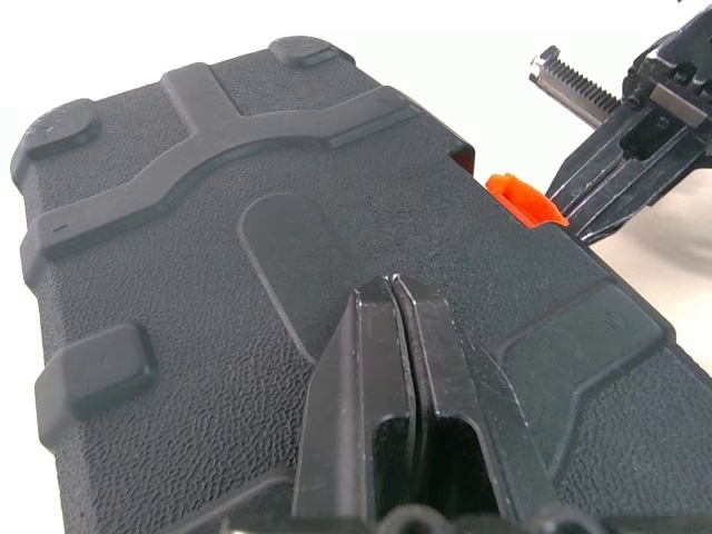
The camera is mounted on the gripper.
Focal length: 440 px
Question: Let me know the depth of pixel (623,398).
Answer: 0.098 m

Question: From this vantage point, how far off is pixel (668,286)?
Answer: 0.167 m

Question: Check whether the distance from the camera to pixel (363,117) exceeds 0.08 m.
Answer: yes

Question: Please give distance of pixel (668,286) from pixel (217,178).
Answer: 0.171 m

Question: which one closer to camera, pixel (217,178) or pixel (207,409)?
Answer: pixel (207,409)

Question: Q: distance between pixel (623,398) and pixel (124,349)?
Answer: 0.116 m

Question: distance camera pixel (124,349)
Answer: 0.103 m

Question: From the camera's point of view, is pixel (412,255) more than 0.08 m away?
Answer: yes

